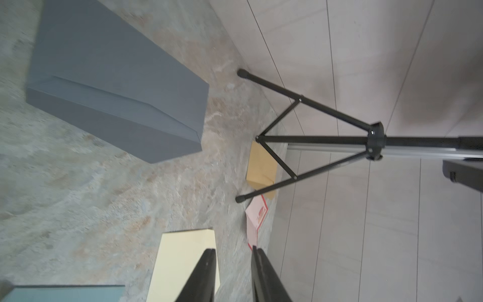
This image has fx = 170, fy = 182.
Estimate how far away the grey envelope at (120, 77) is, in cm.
21.1
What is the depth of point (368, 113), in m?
0.484
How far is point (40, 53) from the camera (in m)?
0.156
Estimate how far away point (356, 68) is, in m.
0.375
